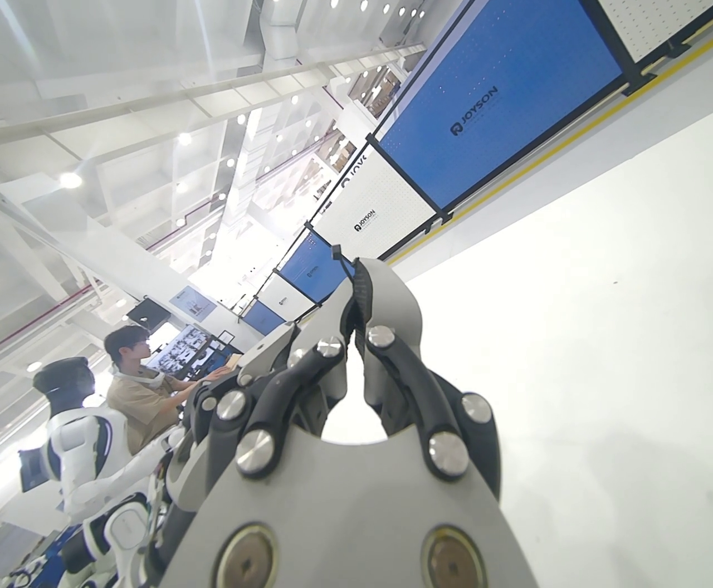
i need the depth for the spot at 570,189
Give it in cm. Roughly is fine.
140
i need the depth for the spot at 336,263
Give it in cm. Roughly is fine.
334
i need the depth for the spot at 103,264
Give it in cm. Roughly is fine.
453
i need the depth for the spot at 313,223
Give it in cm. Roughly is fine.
305
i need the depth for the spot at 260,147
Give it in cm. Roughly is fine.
767
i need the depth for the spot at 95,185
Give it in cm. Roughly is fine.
517
